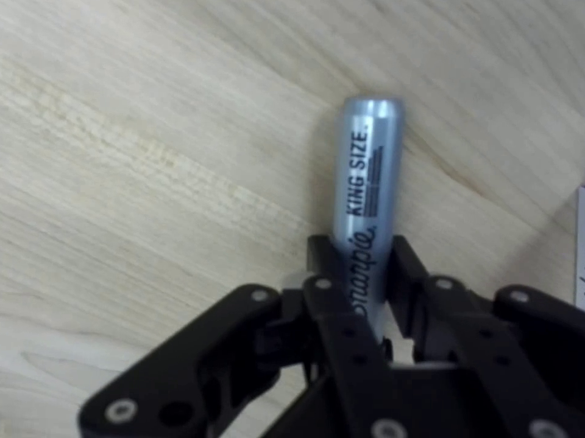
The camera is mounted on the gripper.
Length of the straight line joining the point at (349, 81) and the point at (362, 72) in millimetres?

About 5 millimetres

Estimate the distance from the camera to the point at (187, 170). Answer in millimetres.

About 163 millimetres

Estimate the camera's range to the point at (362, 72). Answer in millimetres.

About 154 millimetres

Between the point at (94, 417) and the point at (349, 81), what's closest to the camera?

The point at (94, 417)

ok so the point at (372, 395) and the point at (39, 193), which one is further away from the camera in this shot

The point at (39, 193)

